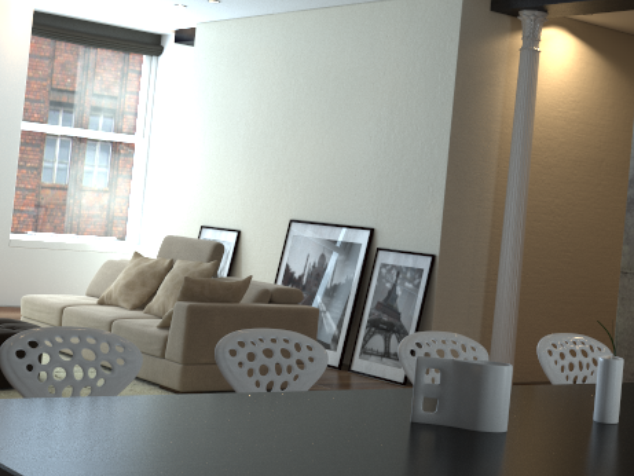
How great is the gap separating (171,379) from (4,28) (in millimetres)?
5777

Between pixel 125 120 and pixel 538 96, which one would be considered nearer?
pixel 538 96

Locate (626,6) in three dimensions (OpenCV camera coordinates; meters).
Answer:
(2.20, -1.65, 8.47)

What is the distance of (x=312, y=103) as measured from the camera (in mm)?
10616

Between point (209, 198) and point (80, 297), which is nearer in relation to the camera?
point (80, 297)

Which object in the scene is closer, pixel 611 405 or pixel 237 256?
pixel 611 405

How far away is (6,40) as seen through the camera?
12.3 metres

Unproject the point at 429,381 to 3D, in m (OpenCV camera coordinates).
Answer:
(0.41, 0.51, 4.38)

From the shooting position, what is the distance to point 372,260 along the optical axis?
32.2 ft

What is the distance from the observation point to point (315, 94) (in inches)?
417

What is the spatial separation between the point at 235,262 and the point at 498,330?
10.4 feet

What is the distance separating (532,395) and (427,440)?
992 mm

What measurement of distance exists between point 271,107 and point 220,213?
4.02 feet

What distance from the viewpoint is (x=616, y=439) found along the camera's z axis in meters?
3.05

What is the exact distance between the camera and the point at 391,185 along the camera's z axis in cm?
966

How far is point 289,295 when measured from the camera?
8348 millimetres

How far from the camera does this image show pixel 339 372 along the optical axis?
31.4 ft

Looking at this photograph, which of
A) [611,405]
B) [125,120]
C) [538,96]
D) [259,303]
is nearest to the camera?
[611,405]

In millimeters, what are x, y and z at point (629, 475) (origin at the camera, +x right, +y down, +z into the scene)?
(673, 513, 2602)

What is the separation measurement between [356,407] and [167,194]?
409 inches

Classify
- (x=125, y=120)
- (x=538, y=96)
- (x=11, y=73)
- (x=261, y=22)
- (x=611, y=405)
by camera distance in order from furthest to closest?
1. (x=125, y=120)
2. (x=11, y=73)
3. (x=261, y=22)
4. (x=538, y=96)
5. (x=611, y=405)

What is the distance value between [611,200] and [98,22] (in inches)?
234

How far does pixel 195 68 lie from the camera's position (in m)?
12.3
